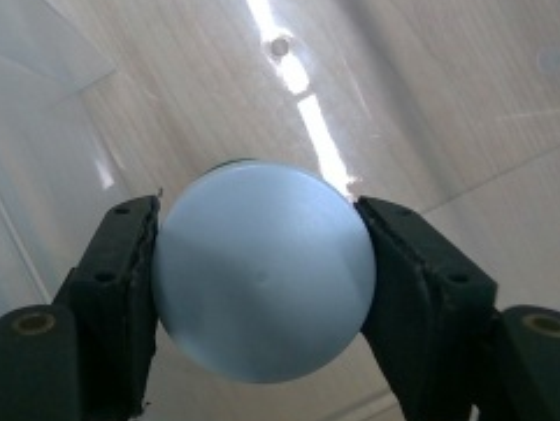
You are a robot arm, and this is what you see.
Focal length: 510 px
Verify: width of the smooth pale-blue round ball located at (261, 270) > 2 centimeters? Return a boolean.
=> True
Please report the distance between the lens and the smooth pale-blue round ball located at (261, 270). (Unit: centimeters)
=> 8.4 centimeters.
